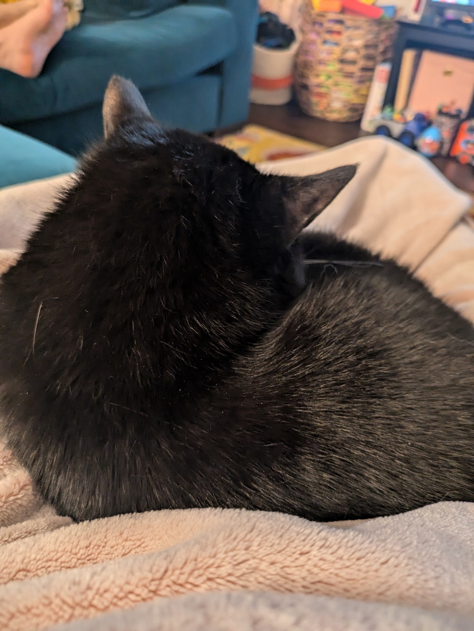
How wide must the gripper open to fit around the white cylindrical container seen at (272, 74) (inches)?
9.4
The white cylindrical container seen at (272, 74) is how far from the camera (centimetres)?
269.7
